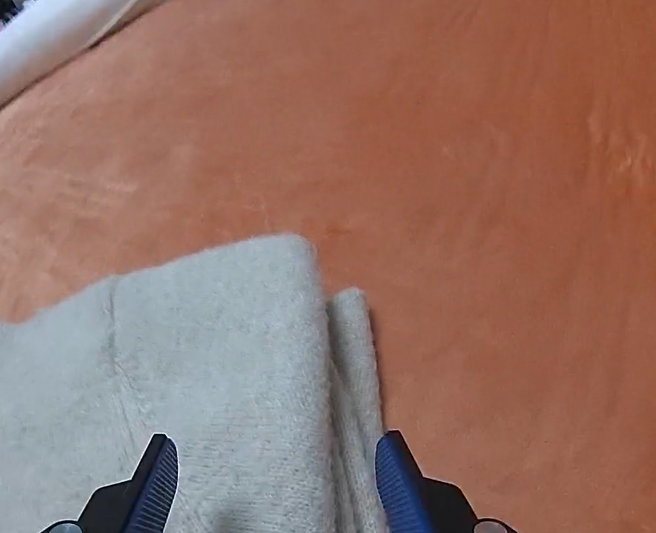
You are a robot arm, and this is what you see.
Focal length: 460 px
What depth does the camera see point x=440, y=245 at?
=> about 10.2 in
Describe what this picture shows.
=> A gripper with two blue-padded black jaws is positioned over a folded light grey knit item lying on a soft orange surface, with a white object in the upper left corner.
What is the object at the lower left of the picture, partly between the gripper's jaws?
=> It is a folded, light grey knit item, possibly a sweater.
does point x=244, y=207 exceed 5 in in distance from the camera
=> yes
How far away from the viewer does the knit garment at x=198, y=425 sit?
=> about 6.8 in
